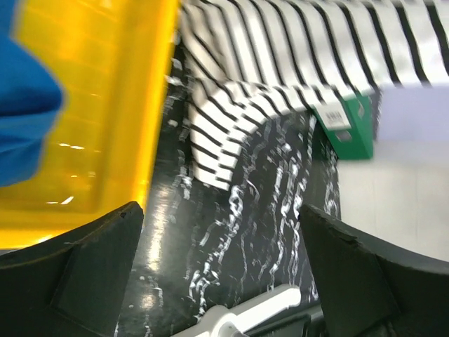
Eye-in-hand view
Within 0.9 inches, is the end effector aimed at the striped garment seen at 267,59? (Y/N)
N
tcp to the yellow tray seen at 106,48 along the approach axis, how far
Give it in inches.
Approx. 6.7 inches
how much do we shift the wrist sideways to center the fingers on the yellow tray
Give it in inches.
4.3 inches to the left
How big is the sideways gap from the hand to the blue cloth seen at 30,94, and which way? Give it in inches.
5.3 inches to the left
